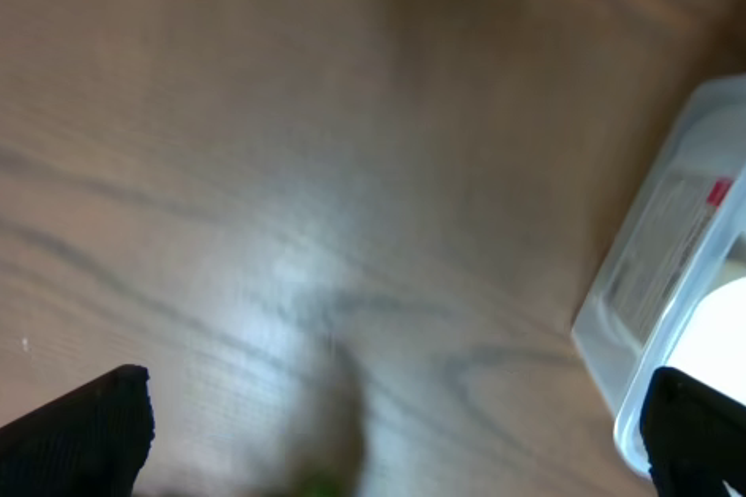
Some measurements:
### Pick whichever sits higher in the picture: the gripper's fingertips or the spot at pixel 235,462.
the gripper's fingertips

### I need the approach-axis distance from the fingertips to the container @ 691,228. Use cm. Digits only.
11.8

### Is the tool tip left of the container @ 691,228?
yes

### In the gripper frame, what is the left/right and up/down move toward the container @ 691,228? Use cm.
12.6 to the right, 2.7 down

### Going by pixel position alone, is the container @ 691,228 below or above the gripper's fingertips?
above

